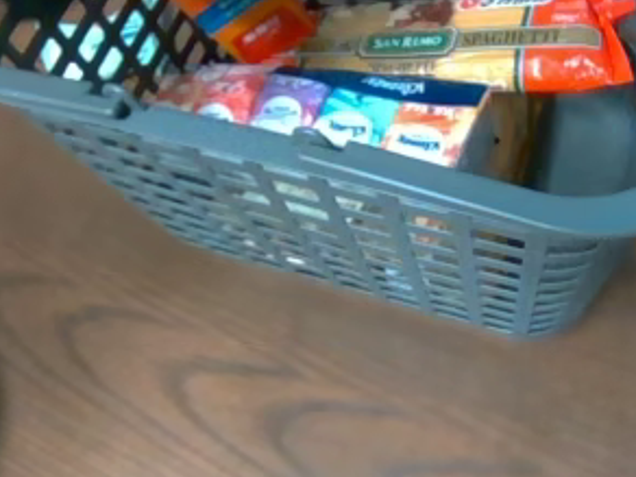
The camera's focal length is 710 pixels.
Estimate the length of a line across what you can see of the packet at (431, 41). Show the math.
Real size ~ 23.3 cm
Edges: (306, 41), (619, 41)
Size in pixels = 619 - 306 = 313 px
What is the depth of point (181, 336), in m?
0.583
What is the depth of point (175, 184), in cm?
39.6
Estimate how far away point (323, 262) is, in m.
0.483
